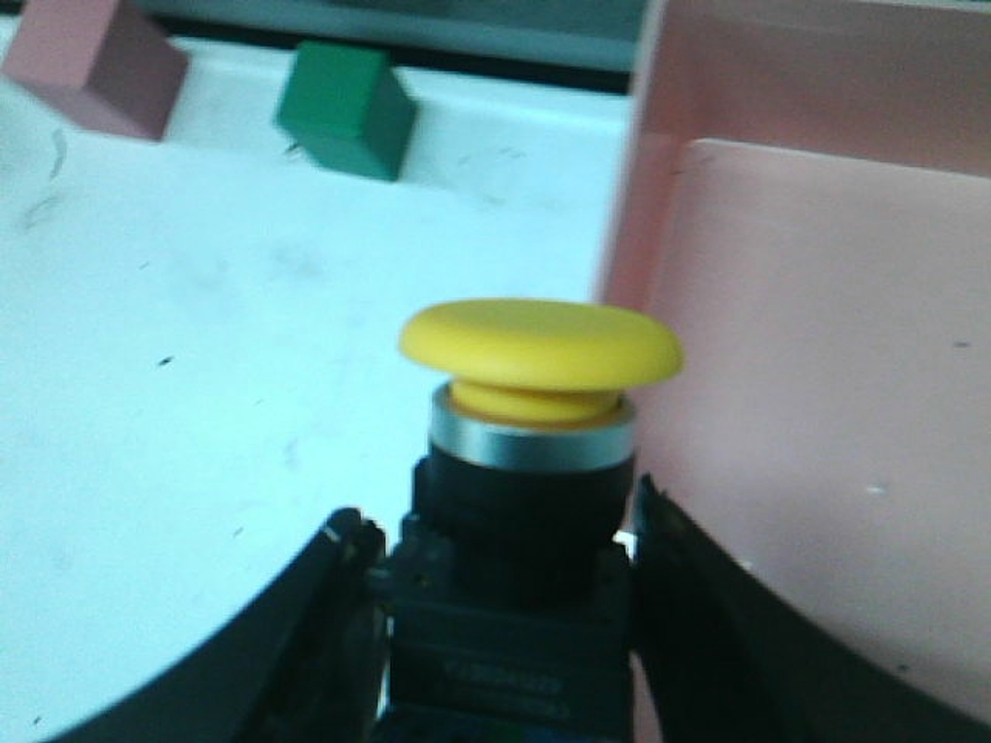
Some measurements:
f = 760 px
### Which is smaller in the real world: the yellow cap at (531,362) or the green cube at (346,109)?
The yellow cap

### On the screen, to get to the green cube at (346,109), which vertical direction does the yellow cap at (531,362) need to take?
Up

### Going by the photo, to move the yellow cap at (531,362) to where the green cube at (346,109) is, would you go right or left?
Left

